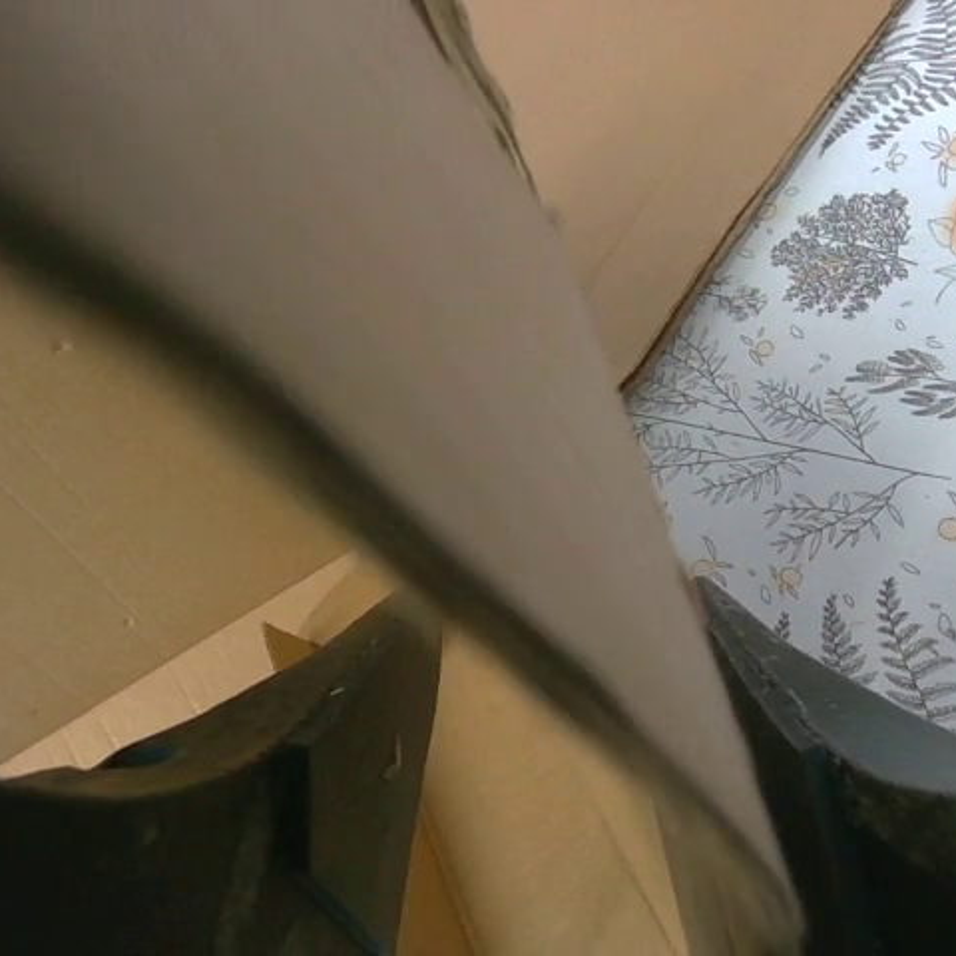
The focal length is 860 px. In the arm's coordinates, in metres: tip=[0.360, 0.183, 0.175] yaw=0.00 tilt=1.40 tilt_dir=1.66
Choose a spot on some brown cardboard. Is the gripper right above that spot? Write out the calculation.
Brown cardboard: at (668, 90)
Going straight down, the gripper lands at: (809, 764)
Offset right in the image: about -0.022 m
Offset up in the image: about 0.334 m
Image right, in the arm's axes = (cos(yaw), sin(yaw)) = (cos(0.00), sin(0.00)) = (1.000, 0.000)
Image up, in the arm's axes = (-sin(yaw), cos(yaw)) = (0.000, 1.000)
Move = offset right * image right + offset up * image up = -0.022 * (1.000, 0.000) + 0.334 * (0.000, 1.000) = (-0.022, 0.334) m
Goal = tip + move = (0.360, 0.183) + (-0.022, 0.334) = (0.338, 0.517) m
Distance to move = sqrt((-0.022)^2 + 0.334^2) = 0.335 m
Lined up (within 0.02 m)? 0.335 >= 0.02, so no
